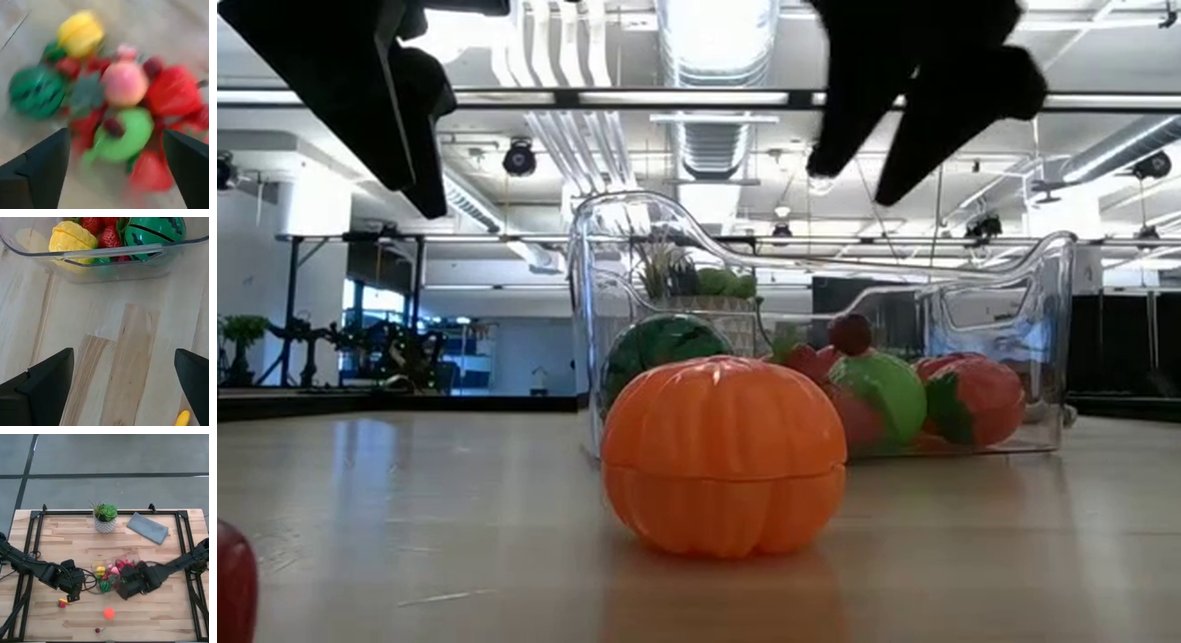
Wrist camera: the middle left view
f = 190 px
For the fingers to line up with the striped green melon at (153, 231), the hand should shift 3 cm right.
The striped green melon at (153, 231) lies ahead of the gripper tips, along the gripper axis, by 9 cm.
